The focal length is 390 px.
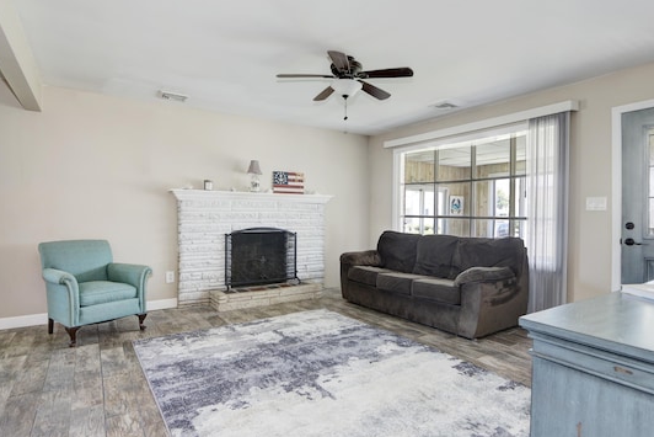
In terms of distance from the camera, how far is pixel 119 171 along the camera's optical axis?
14.9 feet

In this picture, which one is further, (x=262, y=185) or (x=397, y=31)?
(x=262, y=185)

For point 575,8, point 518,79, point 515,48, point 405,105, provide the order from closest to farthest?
point 575,8 → point 515,48 → point 518,79 → point 405,105

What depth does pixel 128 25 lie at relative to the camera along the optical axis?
2828 millimetres

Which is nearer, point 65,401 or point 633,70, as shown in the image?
point 65,401

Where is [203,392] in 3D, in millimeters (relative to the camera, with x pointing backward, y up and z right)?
(-2540, -1118, -795)

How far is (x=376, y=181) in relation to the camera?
21.1ft

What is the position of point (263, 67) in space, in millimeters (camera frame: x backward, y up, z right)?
(-3545, 1394, -580)

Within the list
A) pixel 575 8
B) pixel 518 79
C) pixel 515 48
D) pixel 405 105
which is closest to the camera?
pixel 575 8

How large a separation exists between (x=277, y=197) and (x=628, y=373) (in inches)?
191

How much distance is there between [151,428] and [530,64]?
391cm

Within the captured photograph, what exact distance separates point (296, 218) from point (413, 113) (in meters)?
2.19

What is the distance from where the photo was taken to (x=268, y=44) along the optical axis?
10.0 feet

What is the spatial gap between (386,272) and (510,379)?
2075mm

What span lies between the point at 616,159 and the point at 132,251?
517cm

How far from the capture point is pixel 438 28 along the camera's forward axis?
9.04 ft

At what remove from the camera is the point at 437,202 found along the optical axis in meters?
5.67

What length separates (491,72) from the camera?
3542mm

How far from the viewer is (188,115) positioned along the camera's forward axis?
495 centimetres

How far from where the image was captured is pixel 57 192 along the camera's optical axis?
4221mm

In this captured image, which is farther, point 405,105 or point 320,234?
point 320,234

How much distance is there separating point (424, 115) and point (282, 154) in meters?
2.09

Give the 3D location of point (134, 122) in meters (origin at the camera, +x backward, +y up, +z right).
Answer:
(-4.62, 1.14, -2.27)
